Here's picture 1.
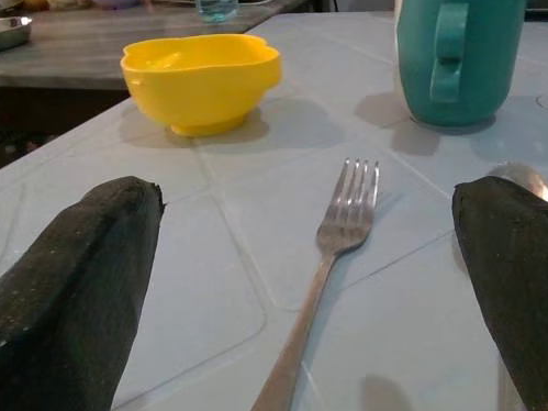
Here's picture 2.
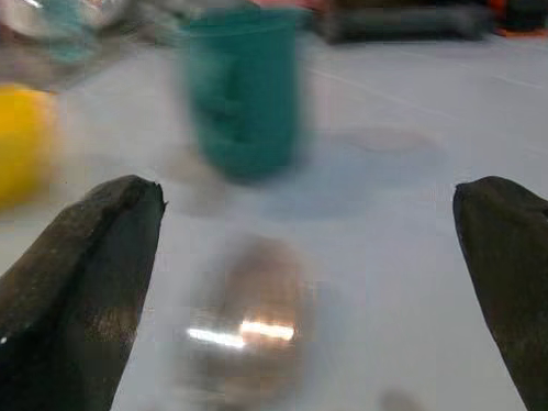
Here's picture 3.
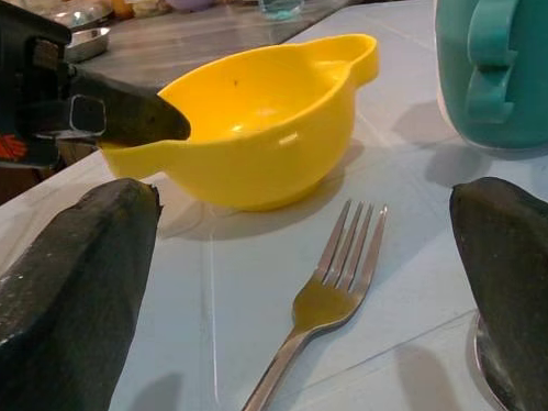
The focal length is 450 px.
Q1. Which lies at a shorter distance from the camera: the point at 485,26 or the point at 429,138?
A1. the point at 485,26

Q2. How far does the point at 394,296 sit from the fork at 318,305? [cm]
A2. 3 cm

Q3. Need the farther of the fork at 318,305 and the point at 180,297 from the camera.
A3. the point at 180,297

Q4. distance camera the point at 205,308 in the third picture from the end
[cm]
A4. 18 cm

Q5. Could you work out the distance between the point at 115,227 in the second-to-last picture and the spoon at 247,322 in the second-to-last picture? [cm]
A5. 9 cm

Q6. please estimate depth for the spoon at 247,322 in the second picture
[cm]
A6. 15 cm

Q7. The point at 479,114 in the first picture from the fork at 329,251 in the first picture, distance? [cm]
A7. 15 cm

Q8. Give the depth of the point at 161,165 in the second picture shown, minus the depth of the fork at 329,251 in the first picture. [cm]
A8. 11 cm

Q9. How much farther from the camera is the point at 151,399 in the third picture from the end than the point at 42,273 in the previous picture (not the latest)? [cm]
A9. 9 cm

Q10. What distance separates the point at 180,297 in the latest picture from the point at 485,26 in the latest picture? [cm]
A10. 16 cm

